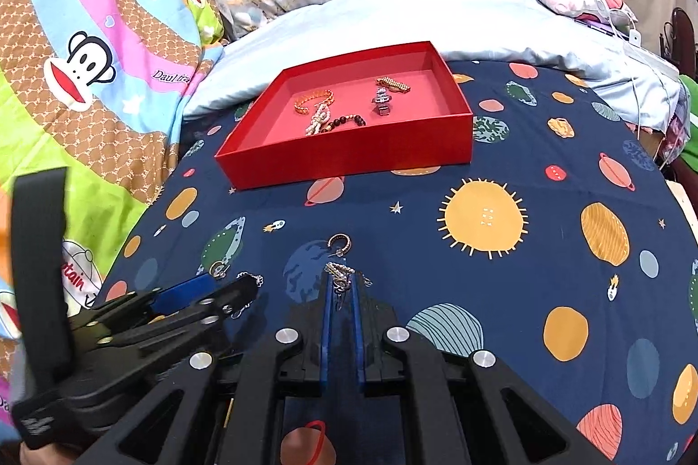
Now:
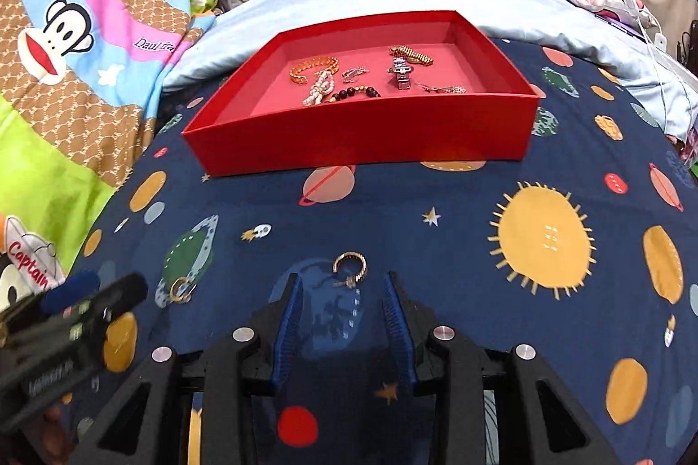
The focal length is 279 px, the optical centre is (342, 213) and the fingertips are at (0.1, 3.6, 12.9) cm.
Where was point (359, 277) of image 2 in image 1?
[345, 249]
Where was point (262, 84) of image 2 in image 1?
[272, 115]
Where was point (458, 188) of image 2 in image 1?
[417, 187]
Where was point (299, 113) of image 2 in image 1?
[303, 140]
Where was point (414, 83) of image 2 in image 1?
[393, 109]
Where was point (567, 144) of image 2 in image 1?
[515, 146]
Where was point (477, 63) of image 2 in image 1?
[442, 87]
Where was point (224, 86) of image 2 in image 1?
[242, 119]
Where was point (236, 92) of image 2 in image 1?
[252, 124]
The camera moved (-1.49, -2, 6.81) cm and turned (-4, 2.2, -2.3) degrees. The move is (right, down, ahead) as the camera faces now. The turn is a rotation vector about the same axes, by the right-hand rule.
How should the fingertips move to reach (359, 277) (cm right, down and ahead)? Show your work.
Same point in image 1: (345, 249)
Lens distortion: small
With the camera's turn undone = (345, 249) rotated by (4, -2.2, 2.3) degrees = (333, 229)
Parallax in y = 229 - 277 = -48 px
Pixels from centre = 229 - 213 = 16 px
Depth = (focal length · move down - pixels from centre · move ahead) / parallax = (279 · (-2) - 16 · 6.81) / (-48) = (-558 - 108.96) / (-48) = -666.96 / (-48) = 13.9 cm
Right of the camera = (x - centre x) · depth / focal length = (359 - 342) · 13.9 / 279 = 0.8 cm
Down from the camera = (y - centre y) · depth / focal length = (277 - 213) · 13.9 / 279 = 3.2 cm
Offset = (right, down, depth) - fingertips = (0.8, 3.2, 13.9) - (0.1, 3.6, 12.9) = (0.7, -0.4, 1.0) cm
Between the fingers? maybe
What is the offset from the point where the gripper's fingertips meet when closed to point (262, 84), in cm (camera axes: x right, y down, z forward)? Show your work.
Same point in image 1: (272, 115)
Lens distortion: too large to triangulate
Estimated depth ≈ 28.7 cm
Right of the camera ≈ -9.3 cm
Down from the camera ≈ -15.0 cm
Offset = (right, down, depth) - fingertips = (-9.3, -15.0, 28.7) - (0.1, 3.6, 12.9) = (-9.4, -18.6, 15.8) cm
Between the fingers? no
